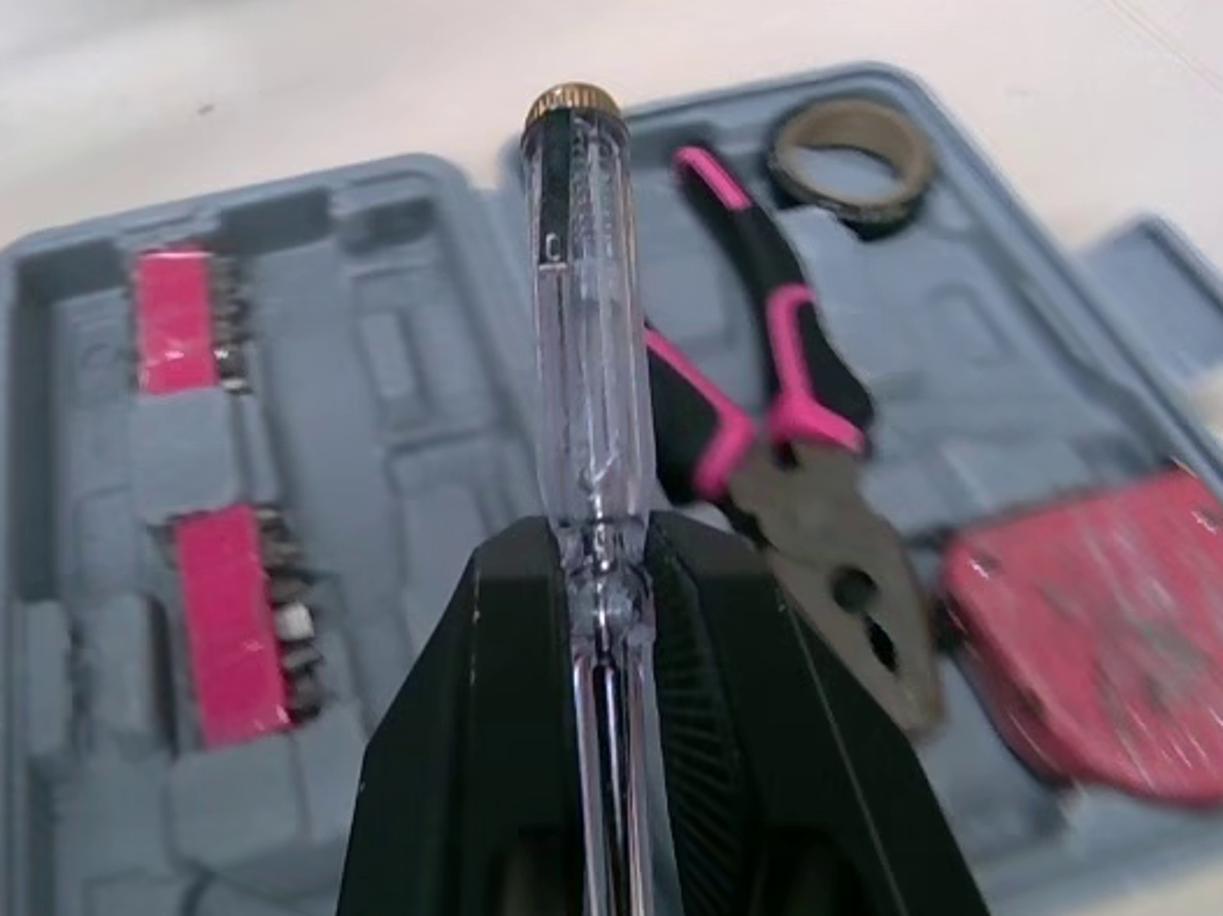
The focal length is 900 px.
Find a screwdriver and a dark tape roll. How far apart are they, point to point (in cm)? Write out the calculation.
Screwdriver: at (594, 433), depth: about 10.0 cm
Dark tape roll: at (873, 126), depth: about 23.8 cm
Offset across the image: about 12.5 cm
Depth offset = 23.8 - 10.0 = 13.8 cm
Straight-line distance = sqrt(offset across the image^2 + depth offset^2) = sqrt(12.5^2 + 13.8^2) = 18.6 cm
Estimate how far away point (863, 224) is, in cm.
22.3
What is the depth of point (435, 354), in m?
0.21
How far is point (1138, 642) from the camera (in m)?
0.16
